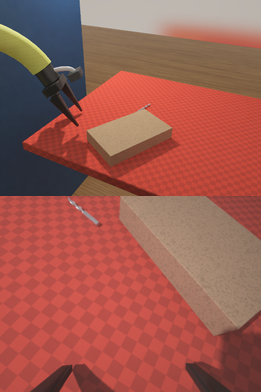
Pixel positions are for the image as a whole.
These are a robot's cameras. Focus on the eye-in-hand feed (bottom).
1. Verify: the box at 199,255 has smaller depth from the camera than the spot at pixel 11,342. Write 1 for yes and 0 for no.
0
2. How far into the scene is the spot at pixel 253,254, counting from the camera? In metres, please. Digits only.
0.176
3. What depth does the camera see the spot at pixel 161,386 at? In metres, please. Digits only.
0.132
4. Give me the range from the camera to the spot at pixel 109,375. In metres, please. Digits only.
0.131
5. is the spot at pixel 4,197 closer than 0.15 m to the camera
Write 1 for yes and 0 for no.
0
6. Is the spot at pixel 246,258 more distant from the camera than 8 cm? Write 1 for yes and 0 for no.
1
